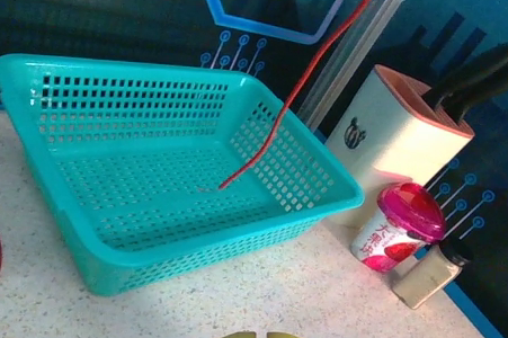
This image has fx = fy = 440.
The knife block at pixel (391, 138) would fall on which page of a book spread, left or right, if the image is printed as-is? right
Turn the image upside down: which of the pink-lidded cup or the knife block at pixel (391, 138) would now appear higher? the pink-lidded cup
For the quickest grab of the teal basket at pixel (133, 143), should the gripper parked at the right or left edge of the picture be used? left
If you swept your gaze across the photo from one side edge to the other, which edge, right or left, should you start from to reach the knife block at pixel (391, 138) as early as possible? right
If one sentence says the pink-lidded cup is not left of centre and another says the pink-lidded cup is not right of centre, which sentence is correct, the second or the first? the first
